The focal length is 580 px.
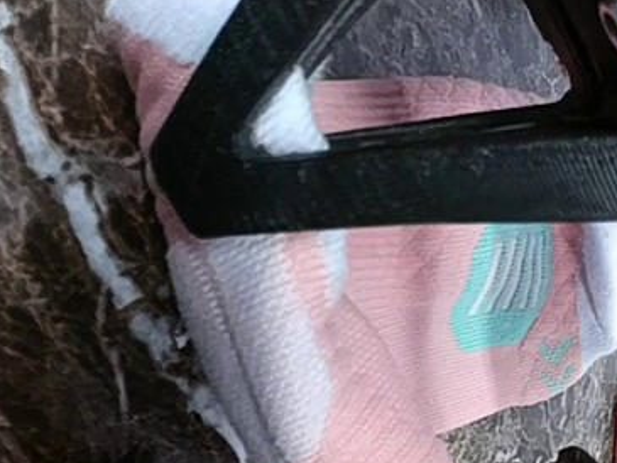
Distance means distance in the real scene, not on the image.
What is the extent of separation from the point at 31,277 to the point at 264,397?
4.4 centimetres

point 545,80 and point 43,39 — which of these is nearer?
point 43,39

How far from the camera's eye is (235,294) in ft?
0.27

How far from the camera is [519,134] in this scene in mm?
60

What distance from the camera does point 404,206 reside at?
0.07 meters

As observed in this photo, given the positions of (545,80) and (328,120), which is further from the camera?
(545,80)

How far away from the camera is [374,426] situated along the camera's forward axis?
3.44 inches

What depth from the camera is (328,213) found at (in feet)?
0.24

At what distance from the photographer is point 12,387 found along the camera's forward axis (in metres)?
0.09

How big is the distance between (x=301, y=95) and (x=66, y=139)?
0.04m

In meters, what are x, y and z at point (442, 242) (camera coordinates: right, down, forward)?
(0.031, 0.003, 0.134)

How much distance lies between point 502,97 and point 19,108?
127 millimetres

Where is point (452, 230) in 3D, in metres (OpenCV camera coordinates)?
(0.034, 0.000, 0.134)

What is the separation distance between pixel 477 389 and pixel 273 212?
10.1cm

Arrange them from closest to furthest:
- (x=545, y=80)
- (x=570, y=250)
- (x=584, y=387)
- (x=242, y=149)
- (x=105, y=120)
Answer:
1. (x=242, y=149)
2. (x=105, y=120)
3. (x=570, y=250)
4. (x=545, y=80)
5. (x=584, y=387)

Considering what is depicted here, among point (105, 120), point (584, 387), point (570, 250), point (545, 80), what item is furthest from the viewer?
point (584, 387)

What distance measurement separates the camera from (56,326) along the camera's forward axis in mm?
94

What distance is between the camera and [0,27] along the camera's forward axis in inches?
3.30

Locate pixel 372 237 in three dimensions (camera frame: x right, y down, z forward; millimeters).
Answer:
(14, 1, 126)

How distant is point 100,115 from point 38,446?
60 millimetres

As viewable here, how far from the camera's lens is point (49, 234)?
92 millimetres

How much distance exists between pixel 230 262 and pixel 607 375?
23.9cm

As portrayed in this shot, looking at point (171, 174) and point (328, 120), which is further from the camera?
point (328, 120)
